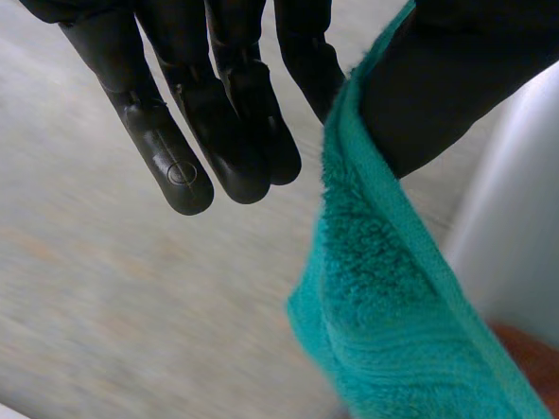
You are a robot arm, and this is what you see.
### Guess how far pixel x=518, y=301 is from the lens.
431 millimeters

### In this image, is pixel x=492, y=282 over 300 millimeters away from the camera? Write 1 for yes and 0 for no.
1

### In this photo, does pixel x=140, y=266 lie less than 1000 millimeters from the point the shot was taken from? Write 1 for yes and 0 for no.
1

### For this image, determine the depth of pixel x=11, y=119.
618 millimeters

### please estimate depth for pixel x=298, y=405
575 millimeters

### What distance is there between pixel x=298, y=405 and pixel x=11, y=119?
656 millimeters

